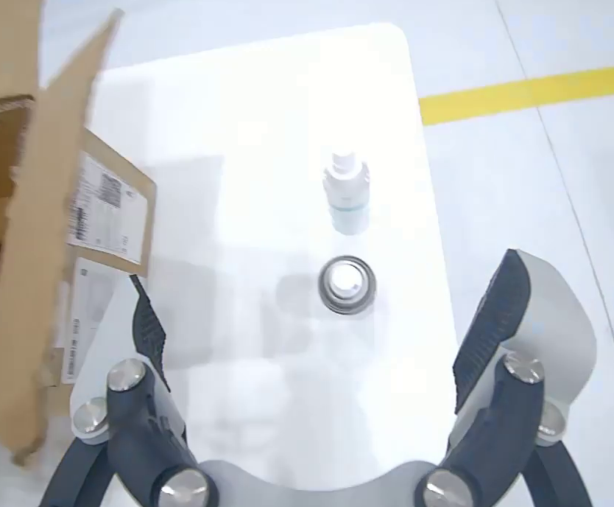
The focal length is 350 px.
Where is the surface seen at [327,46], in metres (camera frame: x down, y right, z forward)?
(-0.248, 0.024, 0.421)

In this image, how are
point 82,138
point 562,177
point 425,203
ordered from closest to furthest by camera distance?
point 82,138 < point 425,203 < point 562,177

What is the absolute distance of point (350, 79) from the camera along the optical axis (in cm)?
40.7

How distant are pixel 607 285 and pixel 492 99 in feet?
1.90

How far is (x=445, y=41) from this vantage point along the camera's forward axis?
1.07 meters

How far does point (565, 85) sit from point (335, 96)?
0.95 metres

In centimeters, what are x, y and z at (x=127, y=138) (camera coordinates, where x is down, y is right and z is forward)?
(-13.5, -21.7, 44.1)

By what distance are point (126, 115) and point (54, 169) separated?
288 millimetres

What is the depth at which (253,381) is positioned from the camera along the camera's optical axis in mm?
355

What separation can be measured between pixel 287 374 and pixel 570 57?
1.26 metres

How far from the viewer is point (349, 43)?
418mm

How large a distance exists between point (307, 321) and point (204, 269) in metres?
0.12

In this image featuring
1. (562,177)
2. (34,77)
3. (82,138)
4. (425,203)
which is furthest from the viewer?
(562,177)

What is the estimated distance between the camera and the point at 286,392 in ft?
1.14

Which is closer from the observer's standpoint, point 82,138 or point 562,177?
point 82,138

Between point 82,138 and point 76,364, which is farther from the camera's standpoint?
point 76,364

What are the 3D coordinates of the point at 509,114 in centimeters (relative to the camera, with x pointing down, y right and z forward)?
(-38.1, 56.6, 93.8)

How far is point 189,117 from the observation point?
1.417ft

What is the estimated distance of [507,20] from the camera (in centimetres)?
105.9

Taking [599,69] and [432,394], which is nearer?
[432,394]

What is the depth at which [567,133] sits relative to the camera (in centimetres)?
89.6

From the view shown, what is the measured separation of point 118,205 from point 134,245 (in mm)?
46

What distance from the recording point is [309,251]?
0.37 m
